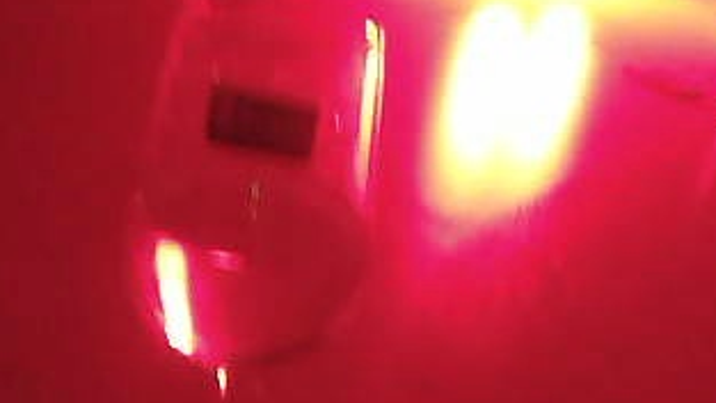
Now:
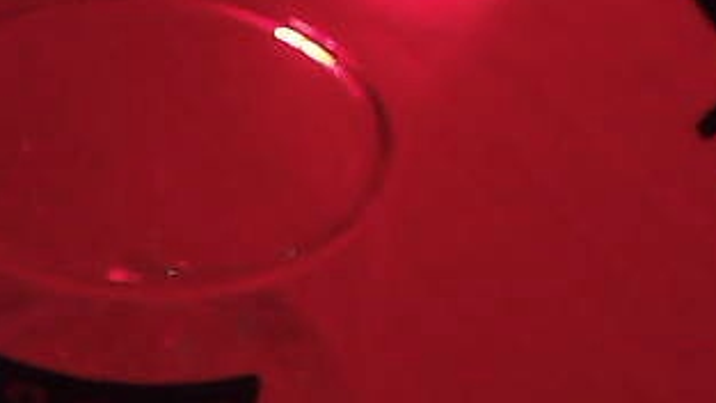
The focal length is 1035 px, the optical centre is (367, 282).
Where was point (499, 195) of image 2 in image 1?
[506, 319]
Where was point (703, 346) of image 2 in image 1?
out of view
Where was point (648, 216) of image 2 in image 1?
[621, 342]
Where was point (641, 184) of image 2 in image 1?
[618, 323]
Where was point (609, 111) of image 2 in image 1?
[598, 278]
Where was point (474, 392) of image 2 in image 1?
out of view
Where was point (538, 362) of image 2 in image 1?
out of view
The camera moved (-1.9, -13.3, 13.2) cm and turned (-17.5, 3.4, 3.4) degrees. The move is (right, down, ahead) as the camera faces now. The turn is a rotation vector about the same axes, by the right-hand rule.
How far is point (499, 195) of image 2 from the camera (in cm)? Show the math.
Match in image 1: (506, 319)
Lens distortion: small
With the camera's turn undone = (506, 319) rotated by (17.5, -3.4, -3.4) degrees = (440, -10)
Shift in y = -10 − 195 = -205 px
Pixels from centre = -10 − 282 = -292 px
Depth = (focal length × move down − pixels from centre × move ahead) / shift = (1035 × (-13.3) − (-292) × 13.2) / (-205) = (-13765.5 − (-3854.4)) / (-205) = -9911.1 / (-205) = 48.3 cm
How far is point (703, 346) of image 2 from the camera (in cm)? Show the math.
Match in image 1: out of view, so can't triangulate
Depth ≈ 43.0 cm
